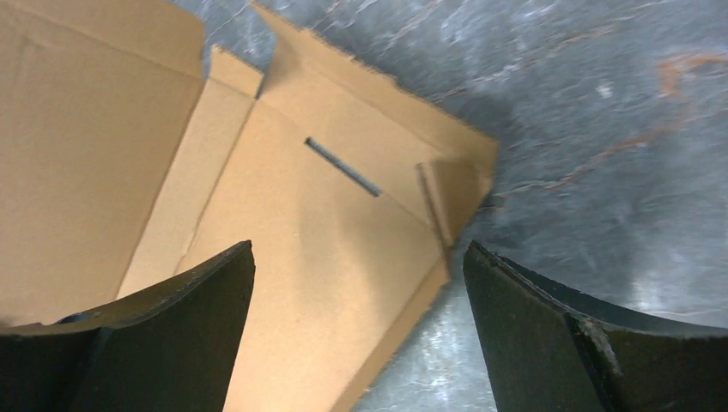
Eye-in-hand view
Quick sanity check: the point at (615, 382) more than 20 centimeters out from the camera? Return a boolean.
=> false
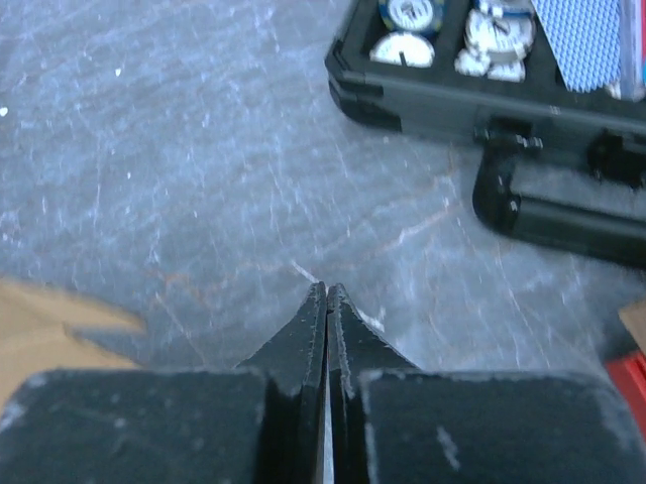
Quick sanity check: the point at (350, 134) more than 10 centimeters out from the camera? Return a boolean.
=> true
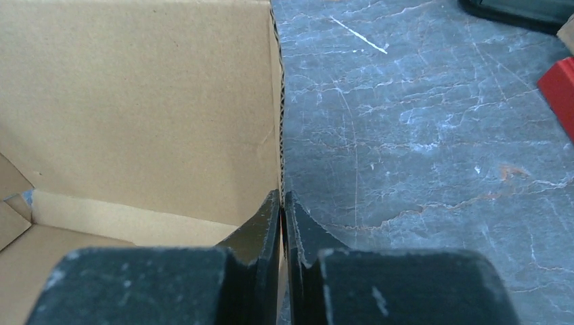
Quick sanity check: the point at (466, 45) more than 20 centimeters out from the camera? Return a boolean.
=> true
